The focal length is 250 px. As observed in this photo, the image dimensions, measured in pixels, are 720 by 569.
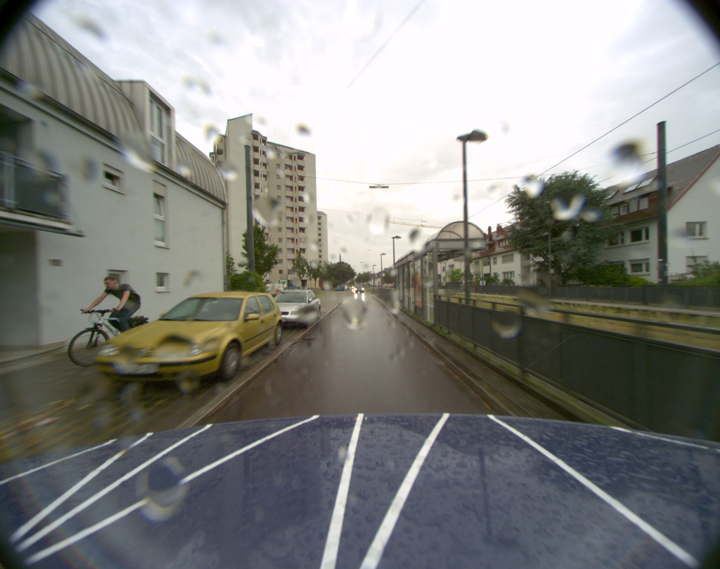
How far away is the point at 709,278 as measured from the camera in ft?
52.9

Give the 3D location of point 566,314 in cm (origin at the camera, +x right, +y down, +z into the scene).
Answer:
(950, 127, 1173)

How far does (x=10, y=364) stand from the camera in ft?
16.2

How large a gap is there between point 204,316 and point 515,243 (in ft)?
101

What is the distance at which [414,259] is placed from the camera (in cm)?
995

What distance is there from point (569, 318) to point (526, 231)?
23.3 m

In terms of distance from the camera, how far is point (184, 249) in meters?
10.1

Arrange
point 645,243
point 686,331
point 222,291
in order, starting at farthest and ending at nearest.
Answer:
1. point 645,243
2. point 222,291
3. point 686,331

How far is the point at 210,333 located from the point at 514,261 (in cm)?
4536

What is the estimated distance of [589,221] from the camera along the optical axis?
22915 mm

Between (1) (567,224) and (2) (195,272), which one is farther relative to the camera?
(1) (567,224)

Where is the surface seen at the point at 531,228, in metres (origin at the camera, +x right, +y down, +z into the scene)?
(16.98, -5.86, 25.27)

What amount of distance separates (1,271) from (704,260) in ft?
127

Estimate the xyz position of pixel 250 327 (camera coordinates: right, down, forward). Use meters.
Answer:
(-2.13, 0.78, 4.87)

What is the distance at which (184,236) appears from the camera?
1008 cm

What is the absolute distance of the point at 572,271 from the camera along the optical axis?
27334 millimetres

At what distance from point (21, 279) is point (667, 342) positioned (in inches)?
592

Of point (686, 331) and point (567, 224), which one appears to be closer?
point (686, 331)

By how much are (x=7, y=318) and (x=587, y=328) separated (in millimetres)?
15457

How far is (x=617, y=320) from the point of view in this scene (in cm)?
1003

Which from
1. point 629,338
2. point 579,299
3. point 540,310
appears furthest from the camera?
point 579,299

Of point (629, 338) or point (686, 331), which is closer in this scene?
point (629, 338)

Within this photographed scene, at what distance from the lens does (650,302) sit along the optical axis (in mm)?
11540
